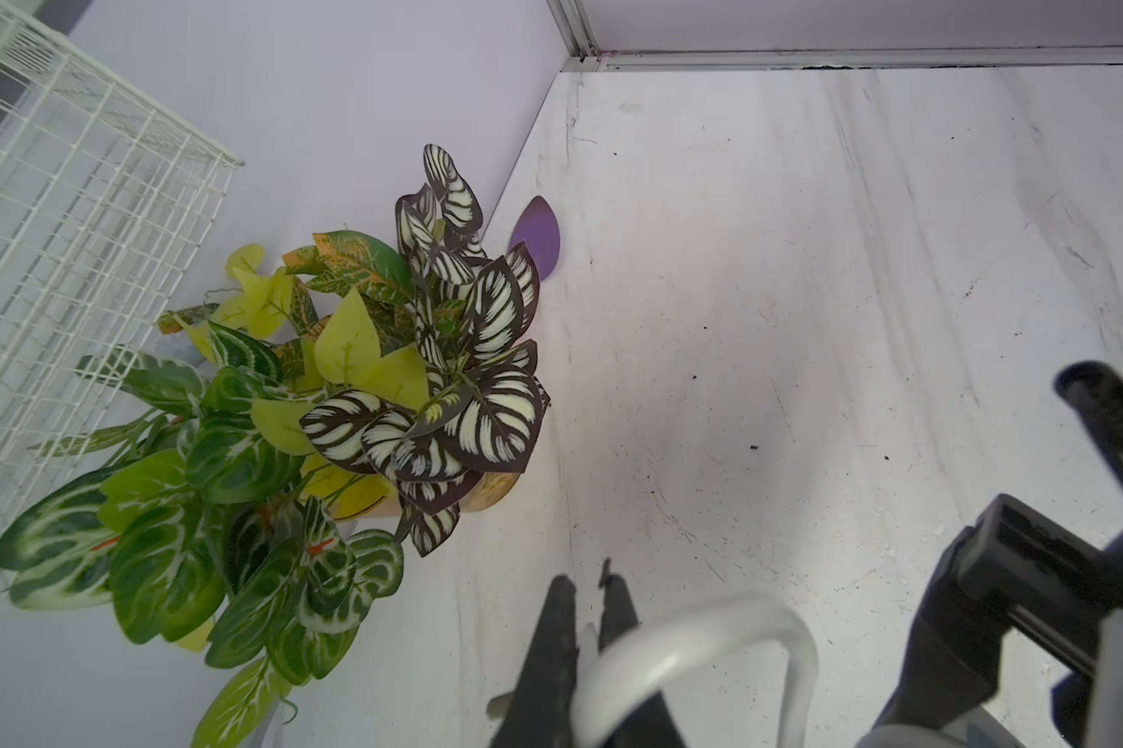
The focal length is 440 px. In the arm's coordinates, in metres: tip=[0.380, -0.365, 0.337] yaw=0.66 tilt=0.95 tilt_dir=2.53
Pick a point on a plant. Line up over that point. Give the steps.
Plant: at (371, 411)
Going straight down, the gripper lands at: (593, 600)
Offset right in the picture ~ -0.153 m
Offset up in the picture ~ 0.076 m
Picture right, in the arm's axes = (cos(yaw), sin(yaw)) = (cos(0.66), sin(0.66)) = (0.790, 0.613)
Picture up, in the arm's axes = (-sin(yaw), cos(yaw)) = (-0.613, 0.790)
Move = offset right * picture right + offset up * picture up = -0.153 * (0.790, 0.613) + 0.076 * (-0.613, 0.790) = (-0.167, -0.034) m
Goal = tip + move = (0.380, -0.365) + (-0.167, -0.034) = (0.213, -0.399) m
Distance to move = sqrt((-0.167)**2 + (-0.034)**2) = 0.170 m
Lined up before the move (within 0.02 m)? 0.170 >= 0.02, so no
